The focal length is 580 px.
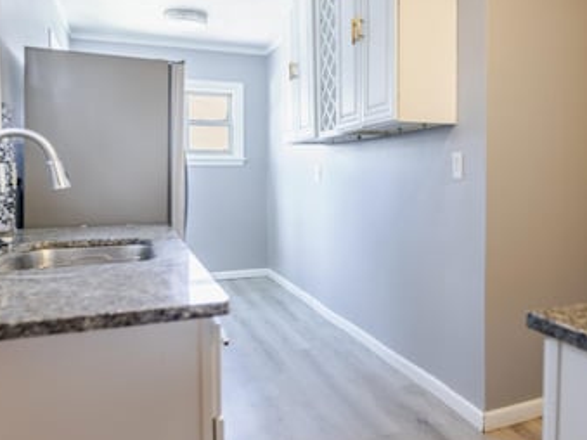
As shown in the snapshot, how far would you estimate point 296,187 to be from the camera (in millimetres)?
5199

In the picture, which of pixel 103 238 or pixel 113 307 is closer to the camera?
pixel 113 307

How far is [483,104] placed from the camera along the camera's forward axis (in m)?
2.40

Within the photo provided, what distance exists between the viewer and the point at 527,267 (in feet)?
8.06

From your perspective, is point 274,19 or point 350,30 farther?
point 274,19

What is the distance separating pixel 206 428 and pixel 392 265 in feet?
7.28

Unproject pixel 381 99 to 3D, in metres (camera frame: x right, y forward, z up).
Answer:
(0.42, 2.72, 0.56)

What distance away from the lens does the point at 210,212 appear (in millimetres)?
6156

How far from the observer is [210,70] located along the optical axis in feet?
20.0

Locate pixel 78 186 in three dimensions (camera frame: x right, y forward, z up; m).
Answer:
(-1.03, 3.08, 0.16)

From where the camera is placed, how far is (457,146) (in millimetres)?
2591

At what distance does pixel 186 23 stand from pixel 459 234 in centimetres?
346

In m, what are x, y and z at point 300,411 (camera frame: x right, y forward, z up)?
(0.04, 2.76, -0.92)

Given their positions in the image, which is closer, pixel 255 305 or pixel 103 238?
pixel 103 238

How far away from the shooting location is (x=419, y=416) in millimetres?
2598

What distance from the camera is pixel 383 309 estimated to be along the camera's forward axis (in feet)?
11.2

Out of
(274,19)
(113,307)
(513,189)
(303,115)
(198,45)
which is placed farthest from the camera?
(198,45)

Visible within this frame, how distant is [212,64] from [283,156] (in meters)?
1.27

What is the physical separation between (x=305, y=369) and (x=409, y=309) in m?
0.72

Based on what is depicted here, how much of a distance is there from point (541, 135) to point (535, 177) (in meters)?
0.19

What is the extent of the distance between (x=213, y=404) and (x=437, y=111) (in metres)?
1.83

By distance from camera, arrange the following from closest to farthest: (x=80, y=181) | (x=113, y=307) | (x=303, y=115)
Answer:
(x=113, y=307)
(x=80, y=181)
(x=303, y=115)

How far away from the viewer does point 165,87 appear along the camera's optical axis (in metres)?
3.21
